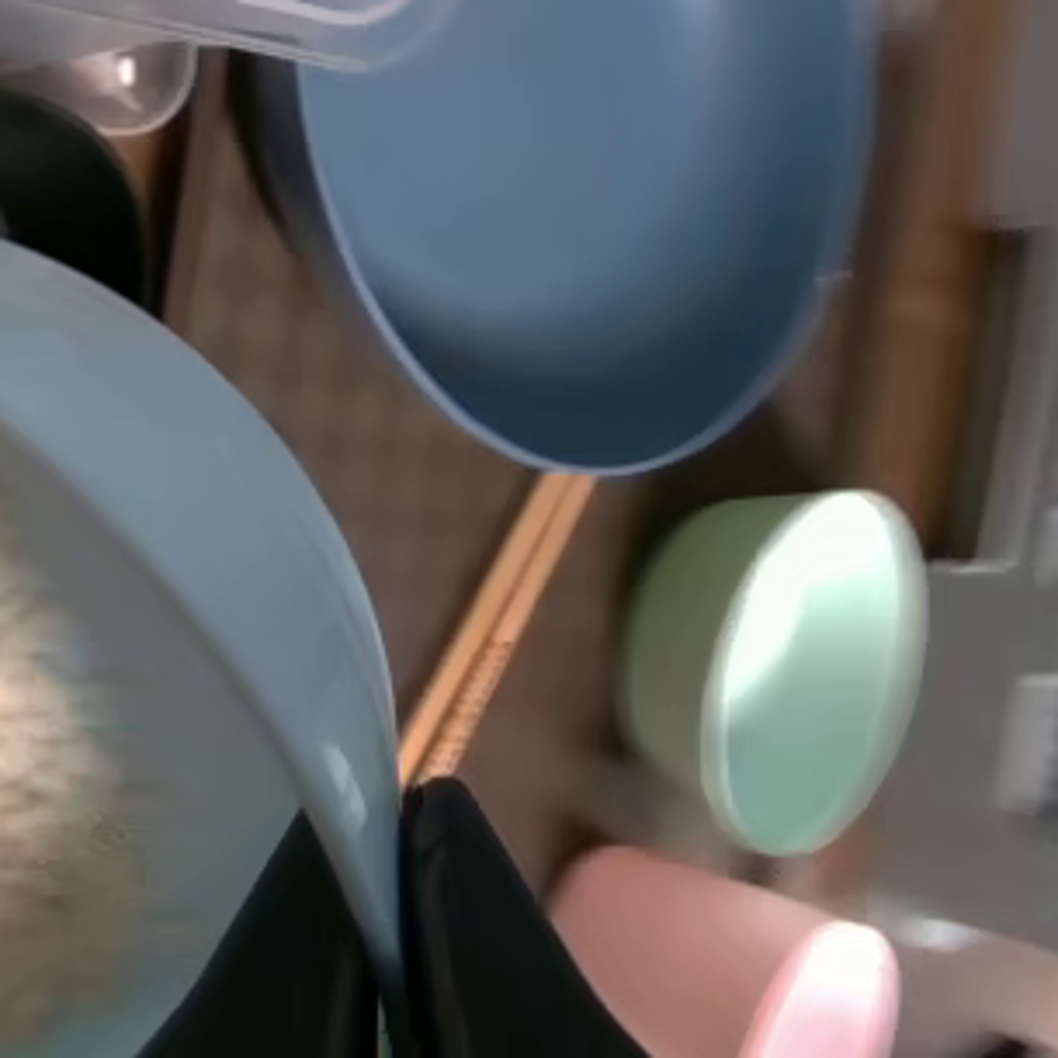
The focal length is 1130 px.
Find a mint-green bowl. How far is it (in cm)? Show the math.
Location: (771, 646)
Edge pixels: (773, 501), (773, 851)
Size in pixels = 851 - 501 = 350 px
Actual size ≈ 11.7 cm
Depth = focal length * actual size / size in pixels = 1130 * 11.7 / 350 = 37.8 cm
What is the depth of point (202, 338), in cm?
26.1
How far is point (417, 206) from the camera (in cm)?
29.5
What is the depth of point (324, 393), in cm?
28.6
